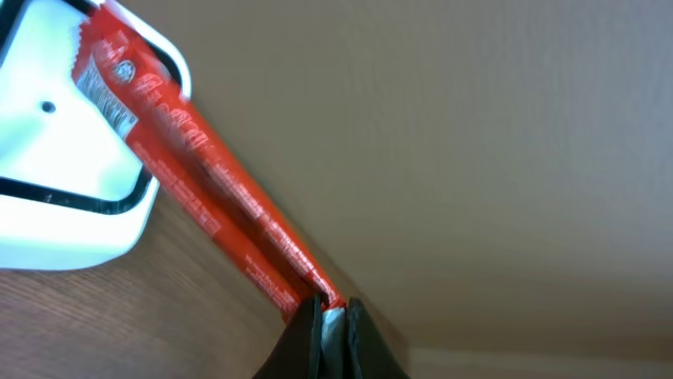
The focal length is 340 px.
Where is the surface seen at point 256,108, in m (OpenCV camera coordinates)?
(-0.064, -0.067, 0.285)

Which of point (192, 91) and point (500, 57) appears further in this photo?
point (192, 91)

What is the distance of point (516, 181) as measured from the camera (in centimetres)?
28.9

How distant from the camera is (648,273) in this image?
13.76 inches

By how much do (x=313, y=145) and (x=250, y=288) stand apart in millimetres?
149

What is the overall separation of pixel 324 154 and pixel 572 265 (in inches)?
11.72

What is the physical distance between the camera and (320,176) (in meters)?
0.335

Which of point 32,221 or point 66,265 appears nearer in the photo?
point 32,221

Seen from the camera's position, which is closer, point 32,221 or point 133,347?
point 32,221

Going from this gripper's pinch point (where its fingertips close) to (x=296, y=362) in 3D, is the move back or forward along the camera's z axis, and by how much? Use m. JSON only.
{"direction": "back", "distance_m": 0.035}

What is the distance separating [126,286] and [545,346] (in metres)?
0.625

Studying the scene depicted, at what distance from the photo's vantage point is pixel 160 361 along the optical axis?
23.6cm

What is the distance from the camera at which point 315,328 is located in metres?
0.075

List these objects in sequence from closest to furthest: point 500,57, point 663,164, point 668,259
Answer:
1. point 500,57
2. point 663,164
3. point 668,259

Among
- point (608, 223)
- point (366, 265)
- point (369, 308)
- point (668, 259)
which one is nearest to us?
point (608, 223)

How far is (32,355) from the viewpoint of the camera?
178 millimetres

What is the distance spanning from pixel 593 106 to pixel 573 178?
72mm

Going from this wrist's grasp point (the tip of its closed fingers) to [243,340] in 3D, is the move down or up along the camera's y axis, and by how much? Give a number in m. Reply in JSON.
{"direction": "down", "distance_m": 0.103}

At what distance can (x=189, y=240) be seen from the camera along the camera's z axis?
0.899 feet

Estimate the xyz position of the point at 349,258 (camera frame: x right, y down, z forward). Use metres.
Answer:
(0.022, 0.093, 0.457)

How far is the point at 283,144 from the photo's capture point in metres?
0.312

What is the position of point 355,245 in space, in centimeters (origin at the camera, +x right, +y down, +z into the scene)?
(2.8, 7.1, 42.6)

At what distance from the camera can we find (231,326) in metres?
0.298

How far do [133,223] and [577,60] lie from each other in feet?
0.872

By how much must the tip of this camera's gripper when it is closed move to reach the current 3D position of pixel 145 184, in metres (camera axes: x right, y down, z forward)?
(-0.095, -0.037, 0.078)

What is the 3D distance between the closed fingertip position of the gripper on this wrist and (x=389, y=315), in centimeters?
53.2

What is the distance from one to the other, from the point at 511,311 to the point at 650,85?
0.372 meters
